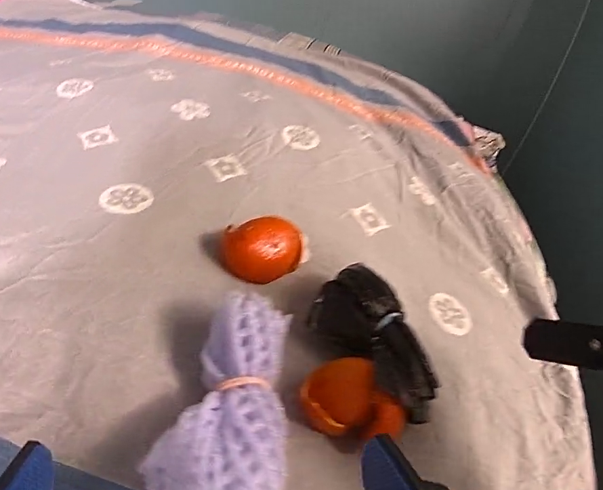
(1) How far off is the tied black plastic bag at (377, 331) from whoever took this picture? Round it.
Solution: I'd estimate 26 cm.
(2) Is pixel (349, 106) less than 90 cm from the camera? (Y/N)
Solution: Y
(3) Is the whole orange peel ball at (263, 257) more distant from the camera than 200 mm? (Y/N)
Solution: Y
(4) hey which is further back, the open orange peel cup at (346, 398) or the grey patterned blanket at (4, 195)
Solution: The grey patterned blanket is the more distant one.
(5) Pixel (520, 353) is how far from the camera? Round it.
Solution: 36 cm.
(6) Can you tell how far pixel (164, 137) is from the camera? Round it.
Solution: It's 41 cm away.
